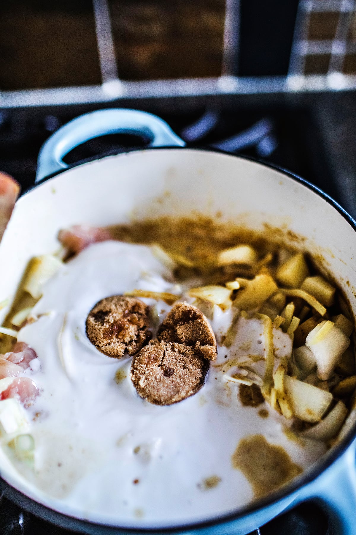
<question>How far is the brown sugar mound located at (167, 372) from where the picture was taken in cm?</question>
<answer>40.6</answer>
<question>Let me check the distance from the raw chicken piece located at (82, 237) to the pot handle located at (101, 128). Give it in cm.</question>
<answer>8.0</answer>
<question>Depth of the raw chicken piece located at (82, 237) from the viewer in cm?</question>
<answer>49.8</answer>
